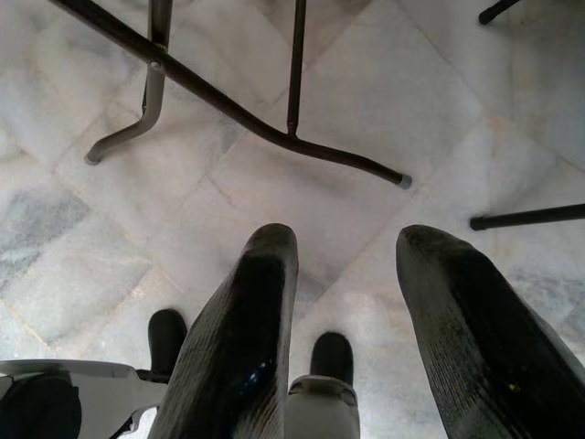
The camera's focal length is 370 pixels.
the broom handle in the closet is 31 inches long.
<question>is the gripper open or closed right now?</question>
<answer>it's open</answer>
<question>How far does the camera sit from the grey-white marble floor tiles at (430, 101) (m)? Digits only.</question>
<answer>0.704</answer>
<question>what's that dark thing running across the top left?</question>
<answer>a metal tube furniture leg</answer>
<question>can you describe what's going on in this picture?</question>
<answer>the camera is looking down at a pale marble tiled floor, with two dark gripper fingers reaching in from the bottom. dark metal tube legs from some furniture stand at the top and right. at the bottom left there are some white and grey parts with rounded black ends.</answer>
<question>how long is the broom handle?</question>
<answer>31 inches</answer>
